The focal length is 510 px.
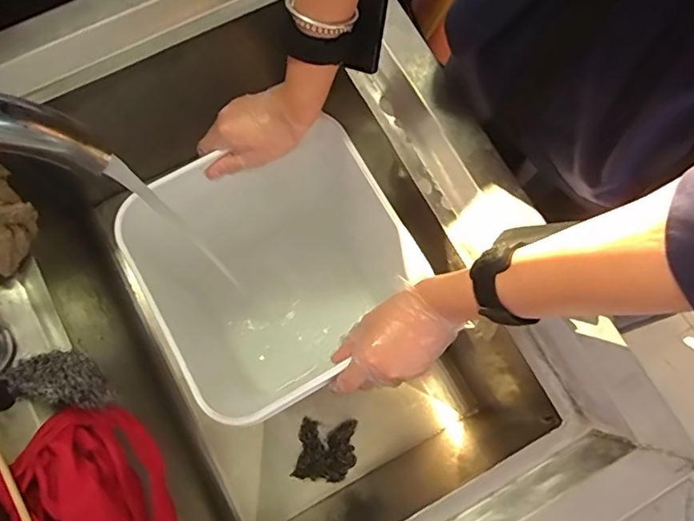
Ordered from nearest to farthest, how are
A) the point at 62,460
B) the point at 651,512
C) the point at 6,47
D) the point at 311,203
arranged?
the point at 62,460 → the point at 651,512 → the point at 6,47 → the point at 311,203

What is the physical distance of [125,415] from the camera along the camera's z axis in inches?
17.92

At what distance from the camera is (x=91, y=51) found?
0.53 meters

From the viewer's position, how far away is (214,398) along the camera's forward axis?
64.8 centimetres

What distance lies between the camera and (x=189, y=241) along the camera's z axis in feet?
2.32

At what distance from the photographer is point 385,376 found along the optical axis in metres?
0.43

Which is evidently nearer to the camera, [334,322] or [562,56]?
[562,56]

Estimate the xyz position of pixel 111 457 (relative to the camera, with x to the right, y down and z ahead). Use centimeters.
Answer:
(-20.3, 17.0, 43.1)

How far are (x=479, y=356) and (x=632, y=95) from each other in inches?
13.13

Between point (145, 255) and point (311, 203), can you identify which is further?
point (311, 203)

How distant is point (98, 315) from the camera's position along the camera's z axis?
60.5cm

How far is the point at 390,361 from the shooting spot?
0.43 metres

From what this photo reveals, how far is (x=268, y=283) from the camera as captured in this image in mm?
734

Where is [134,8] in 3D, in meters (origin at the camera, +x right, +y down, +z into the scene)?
(-0.227, -0.268, 0.538)

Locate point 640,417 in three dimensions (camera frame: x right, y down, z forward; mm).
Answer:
(261, 140, 470)

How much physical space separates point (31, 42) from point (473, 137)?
466mm

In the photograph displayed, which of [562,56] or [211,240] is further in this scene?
[211,240]

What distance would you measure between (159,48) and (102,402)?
371 millimetres

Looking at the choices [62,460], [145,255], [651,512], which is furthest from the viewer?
[145,255]

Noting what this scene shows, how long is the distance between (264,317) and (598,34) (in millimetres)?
508

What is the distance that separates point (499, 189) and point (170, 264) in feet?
1.44

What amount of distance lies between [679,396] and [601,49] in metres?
1.21

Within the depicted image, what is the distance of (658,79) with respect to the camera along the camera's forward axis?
1.187 ft
